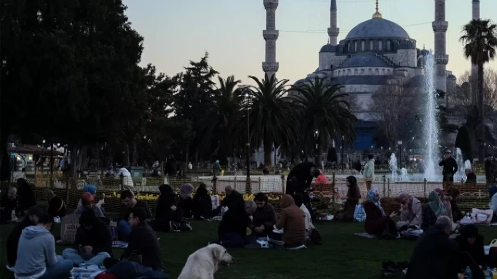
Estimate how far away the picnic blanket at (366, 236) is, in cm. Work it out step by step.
Edge pixels: (354, 232), (375, 238)
Physical size ≈ 37.8 cm
Apparent size = √((375 - 354)² + (238 - 232)²) = 22 px
Focal length ≈ 840 px
Distance = focal length · physical size / apparent size = 840 · 37.8 / 22 = 1443.3 cm
